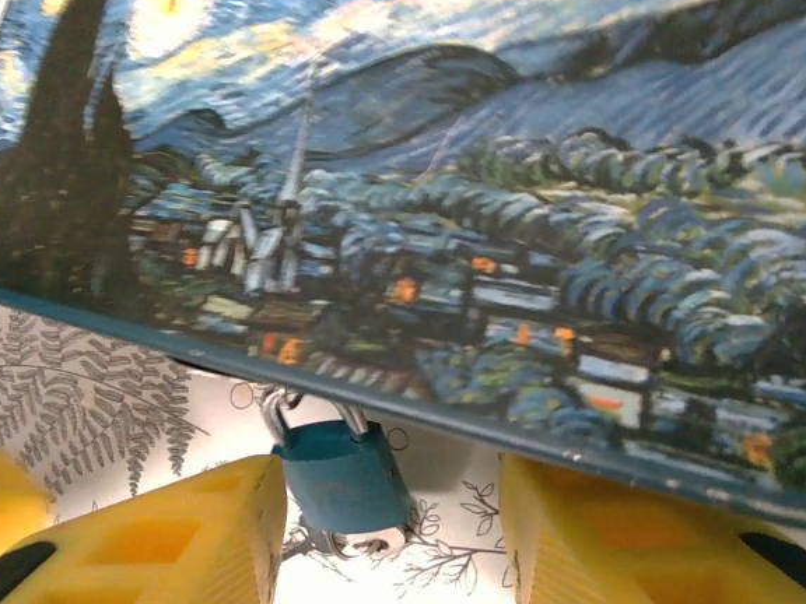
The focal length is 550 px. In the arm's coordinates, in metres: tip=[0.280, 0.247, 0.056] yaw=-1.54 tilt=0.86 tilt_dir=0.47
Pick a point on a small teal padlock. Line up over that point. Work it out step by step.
Small teal padlock: at (340, 471)
Where the gripper would land: (471, 469)
Gap right in the picture ≈ -0.016 m
Gap up in the picture ≈ 0.000 m
Picture right, in the arm's axes = (cos(yaw), sin(yaw)) = (cos(-1.54), sin(-1.54)) = (0.031, -1.000)
Picture up, in the arm's axes = (-sin(yaw), cos(yaw)) = (1.000, 0.031)
Move = gap right × picture right + gap up × picture up = -0.016 × (0.031, -1.000) + 0.000 × (1.000, 0.031) = (0.000, 0.016) m
Target = tip + move = (0.280, 0.247) + (0.000, 0.016) = (0.280, 0.263) m
Distance to move = √(0.000² + 0.016²) = 0.016 m
Lined up before moving (within 0.02 m)? 0.016 < 0.02, so yes
